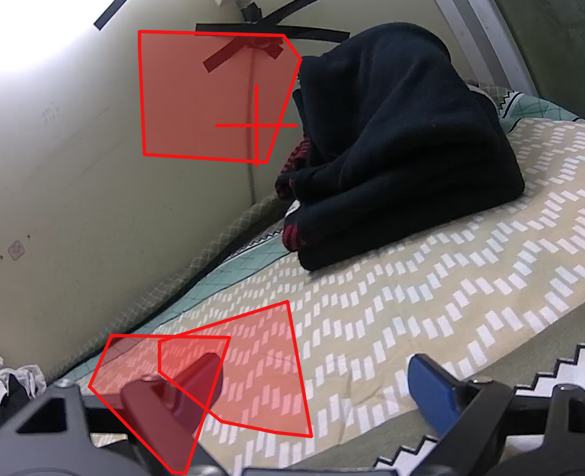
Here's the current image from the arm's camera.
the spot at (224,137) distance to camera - 0.54m
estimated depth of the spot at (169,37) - 0.49m
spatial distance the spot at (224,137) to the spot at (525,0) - 0.43m
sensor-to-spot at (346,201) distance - 0.29m
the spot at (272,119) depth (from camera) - 0.53m
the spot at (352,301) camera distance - 0.25m
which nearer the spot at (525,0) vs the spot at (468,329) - The spot at (468,329)
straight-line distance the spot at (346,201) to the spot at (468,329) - 0.15m
